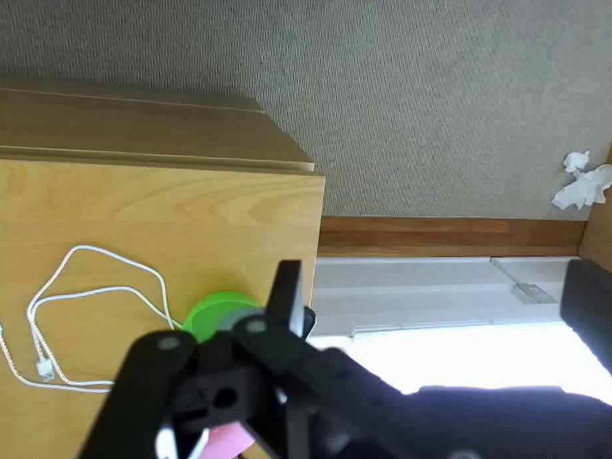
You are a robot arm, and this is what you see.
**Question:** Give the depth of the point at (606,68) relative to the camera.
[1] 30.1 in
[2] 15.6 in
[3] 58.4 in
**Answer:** 3

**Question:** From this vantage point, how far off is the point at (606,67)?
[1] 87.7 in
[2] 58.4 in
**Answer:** 2

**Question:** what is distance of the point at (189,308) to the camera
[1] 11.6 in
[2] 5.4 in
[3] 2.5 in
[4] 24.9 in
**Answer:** 4

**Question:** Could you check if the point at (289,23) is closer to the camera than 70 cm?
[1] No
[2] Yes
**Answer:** 1

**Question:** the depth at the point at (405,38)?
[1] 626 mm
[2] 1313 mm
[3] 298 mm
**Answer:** 2

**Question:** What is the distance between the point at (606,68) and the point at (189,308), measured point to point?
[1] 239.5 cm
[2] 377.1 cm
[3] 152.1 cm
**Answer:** 3

